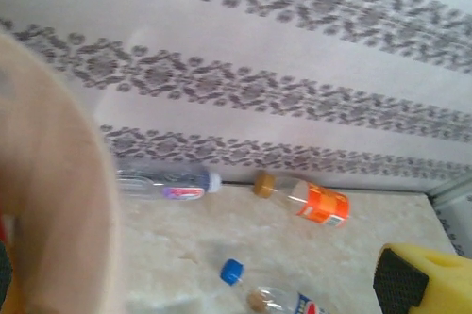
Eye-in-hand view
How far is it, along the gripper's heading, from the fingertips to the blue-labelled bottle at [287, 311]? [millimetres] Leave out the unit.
244
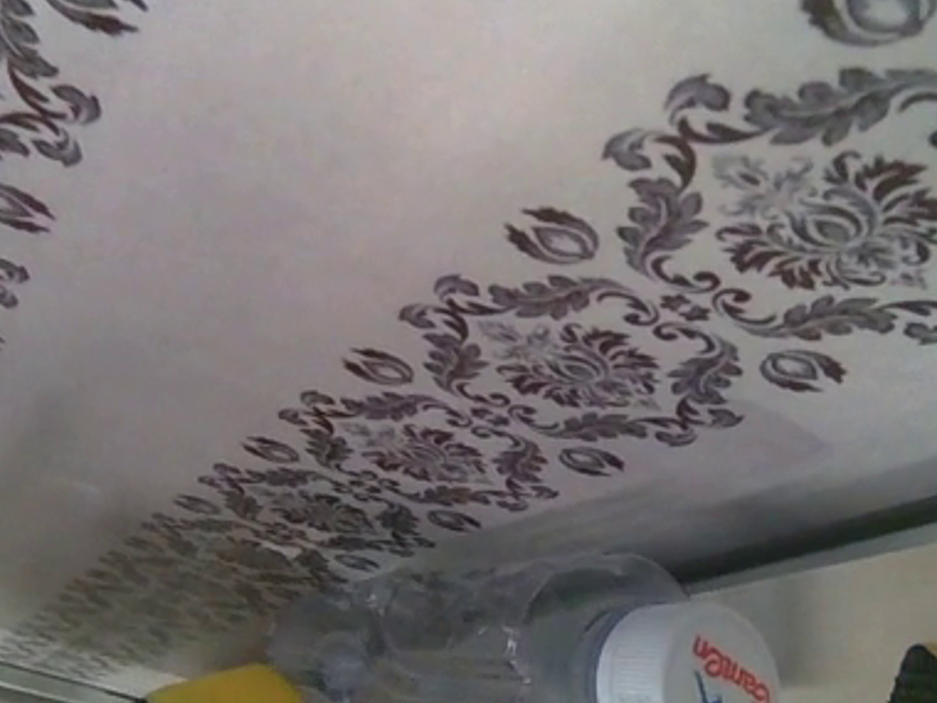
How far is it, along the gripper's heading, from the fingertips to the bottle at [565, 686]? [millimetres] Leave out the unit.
73
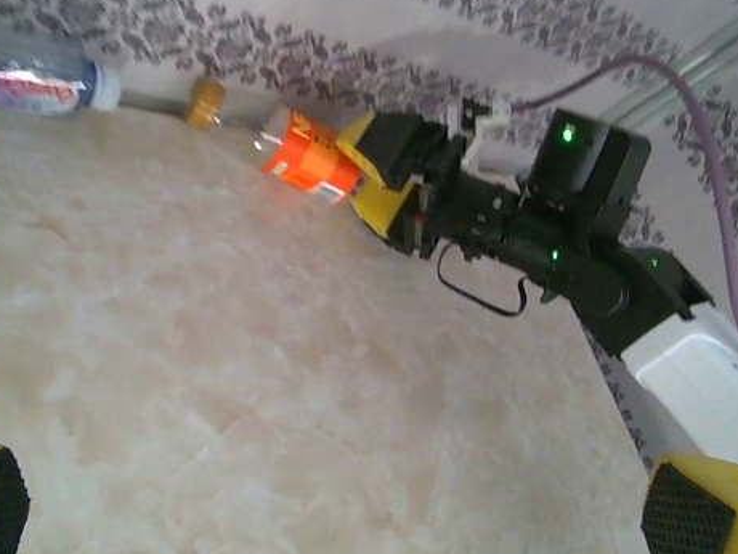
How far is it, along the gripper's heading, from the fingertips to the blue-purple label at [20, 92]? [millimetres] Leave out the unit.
334
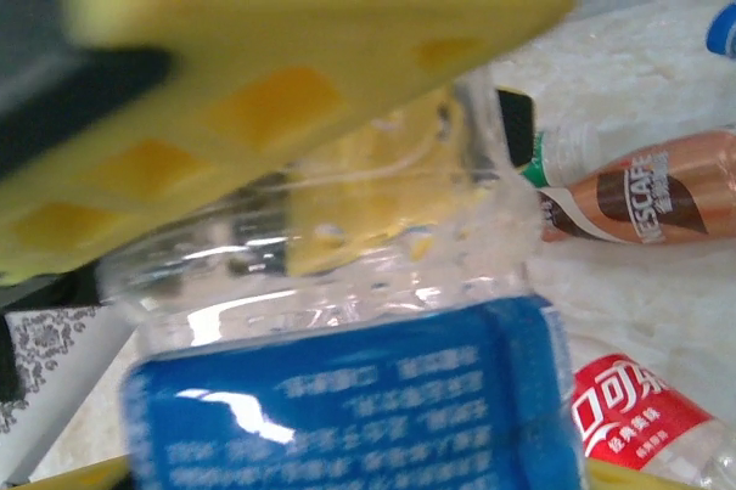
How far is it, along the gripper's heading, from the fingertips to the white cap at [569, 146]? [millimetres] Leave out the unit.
254
